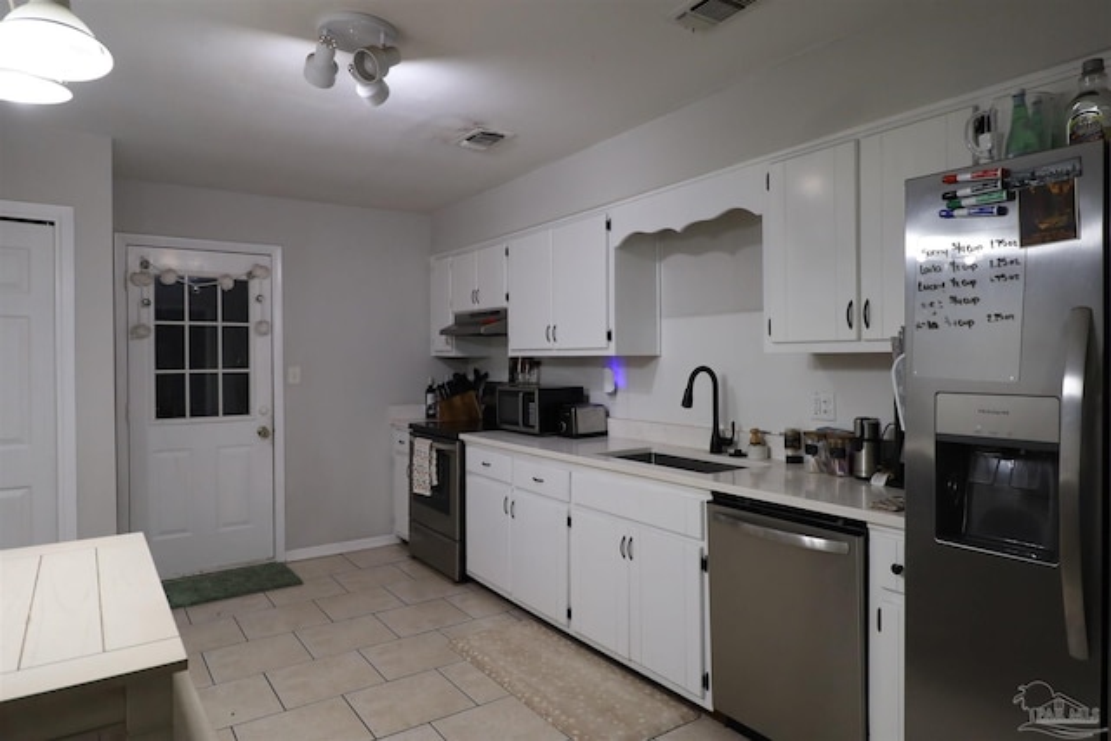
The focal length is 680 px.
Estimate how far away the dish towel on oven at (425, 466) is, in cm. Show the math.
Opposite edges: (424, 438), (424, 496)
Real size ≈ 37.6 cm
Apparent size = 496 − 438 = 58 px
Depth = focal length × real size / apparent size = 680 × 37.6 / 58 = 440.8 cm
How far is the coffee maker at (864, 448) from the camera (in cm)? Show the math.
Opposite edges: (867, 416), (865, 480)
Real size ≈ 22.9 cm
Apparent size = √((867 − 865)² + (480 − 416)²) = 64 px
Depth = focal length × real size / apparent size = 680 × 22.9 / 64 = 243.3 cm
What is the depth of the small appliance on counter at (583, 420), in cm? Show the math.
Opposite edges: (560, 420), (608, 420)
Real size ≈ 27.4 cm
Apparent size = 608 − 560 = 48 px
Depth = focal length × real size / apparent size = 680 × 27.4 / 48 = 388.2 cm
